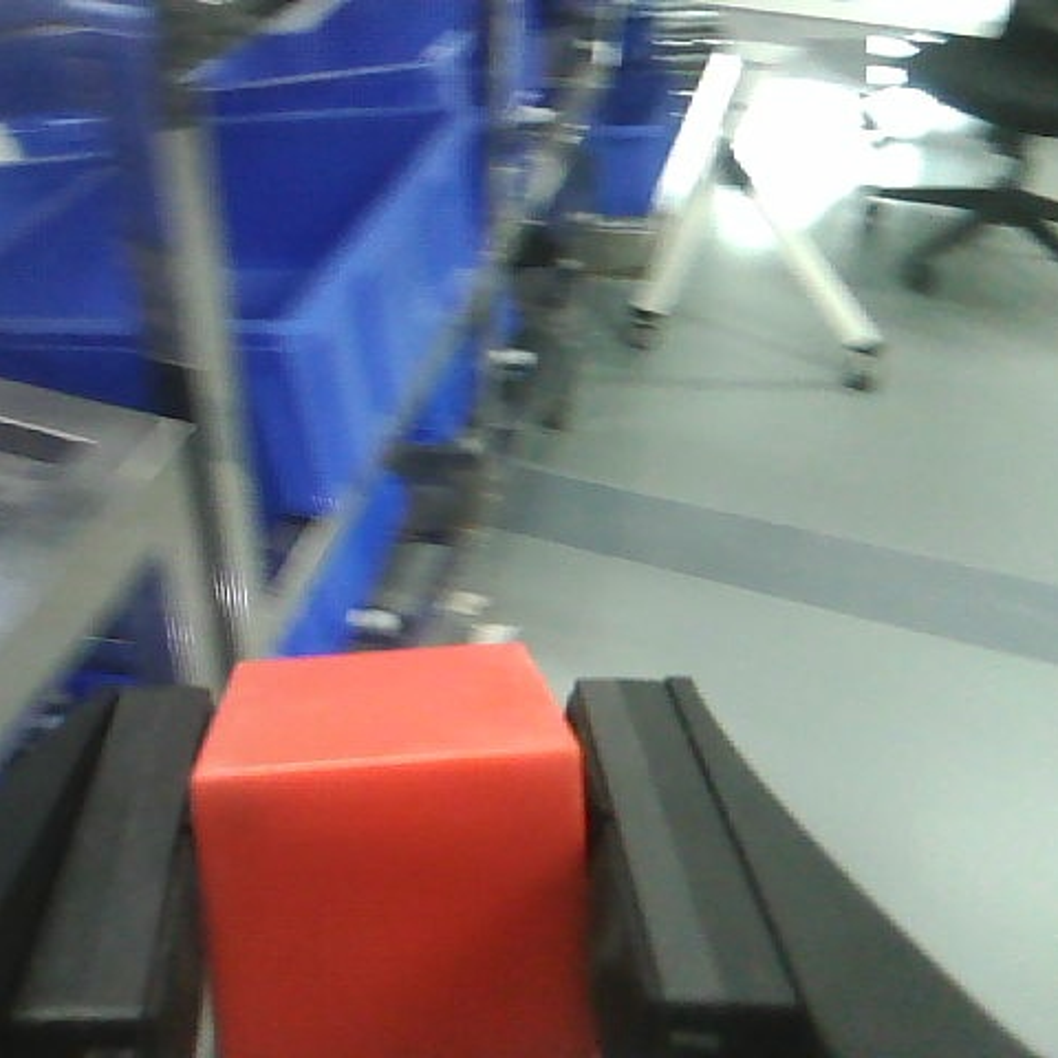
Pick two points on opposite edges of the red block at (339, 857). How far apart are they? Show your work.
Real span ≈ 3.4 cm
Opposite edges: (199, 863), (584, 848)
Span in the image = √((584 - 199)² + (863 - 848)²) = 385 px
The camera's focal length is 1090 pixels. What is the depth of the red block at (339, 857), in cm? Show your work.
Distance = focal length · real span / span in the image = 1090 · 3.4 / 385 = 9.6 cm
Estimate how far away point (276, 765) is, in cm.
9.3
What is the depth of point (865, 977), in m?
0.070
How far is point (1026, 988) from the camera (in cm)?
126.3
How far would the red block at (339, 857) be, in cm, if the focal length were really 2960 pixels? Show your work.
Distance = focal length · real span / span in the image = 2960 · 3.4 / 385 = 26.1 cm
